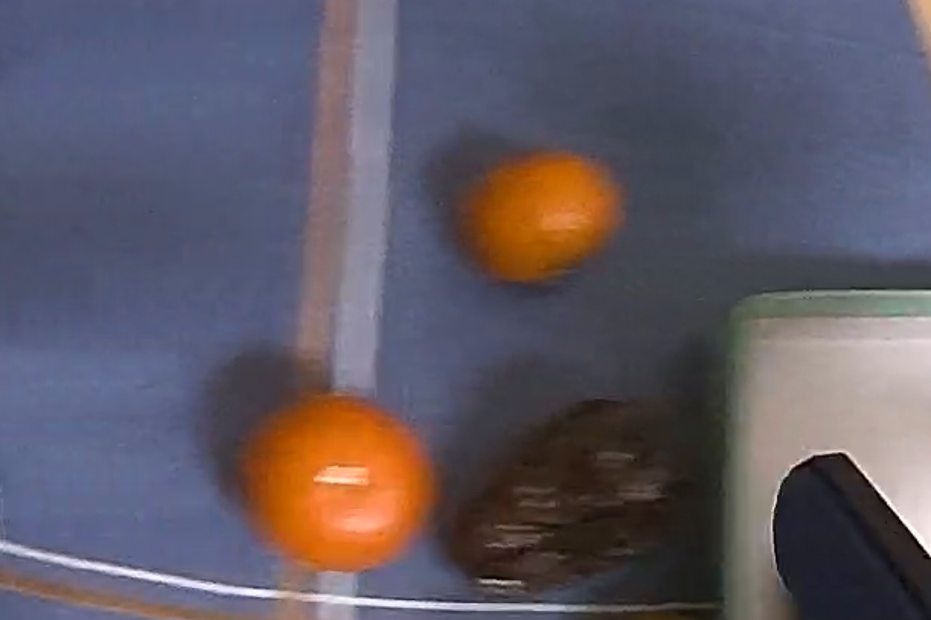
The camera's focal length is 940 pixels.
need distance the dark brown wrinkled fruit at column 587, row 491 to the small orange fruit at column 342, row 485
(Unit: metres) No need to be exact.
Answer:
0.05
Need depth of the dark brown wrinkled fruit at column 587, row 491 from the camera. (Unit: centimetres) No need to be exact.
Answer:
19
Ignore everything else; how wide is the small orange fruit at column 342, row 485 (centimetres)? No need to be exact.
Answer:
4
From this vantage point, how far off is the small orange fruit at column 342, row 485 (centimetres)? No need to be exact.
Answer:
18
